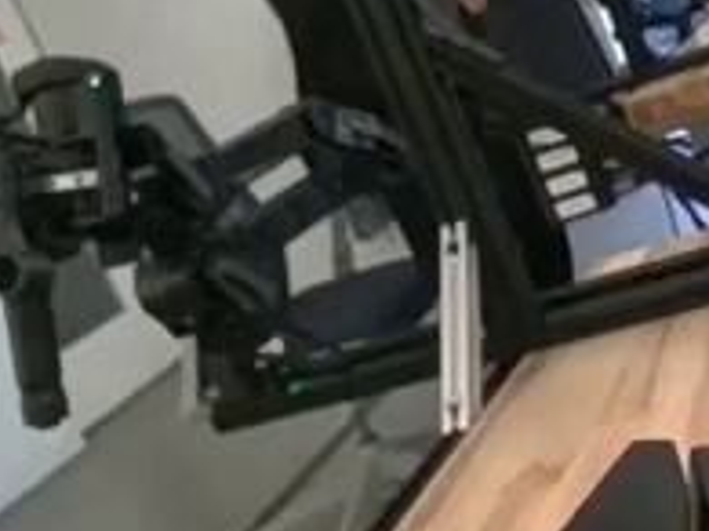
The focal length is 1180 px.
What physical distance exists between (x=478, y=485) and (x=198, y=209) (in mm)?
370

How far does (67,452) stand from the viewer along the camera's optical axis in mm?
4397

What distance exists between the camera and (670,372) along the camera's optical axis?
68.9 centimetres

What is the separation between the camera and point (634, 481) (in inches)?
3.66

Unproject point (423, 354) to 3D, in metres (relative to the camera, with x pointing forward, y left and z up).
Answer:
(0.906, -0.055, -0.068)

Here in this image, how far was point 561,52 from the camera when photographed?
2178 mm

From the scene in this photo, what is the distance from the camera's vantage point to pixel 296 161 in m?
1.01

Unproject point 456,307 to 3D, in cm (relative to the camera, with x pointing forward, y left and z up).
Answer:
(79.2, -7.0, -2.8)

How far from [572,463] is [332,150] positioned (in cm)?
43.5

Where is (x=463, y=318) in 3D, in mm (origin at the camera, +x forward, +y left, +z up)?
(787, -74, -35)

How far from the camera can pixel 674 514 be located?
8.5 cm

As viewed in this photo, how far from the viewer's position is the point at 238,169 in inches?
39.04

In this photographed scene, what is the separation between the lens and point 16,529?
3.94 meters

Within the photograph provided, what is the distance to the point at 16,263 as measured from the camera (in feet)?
2.79
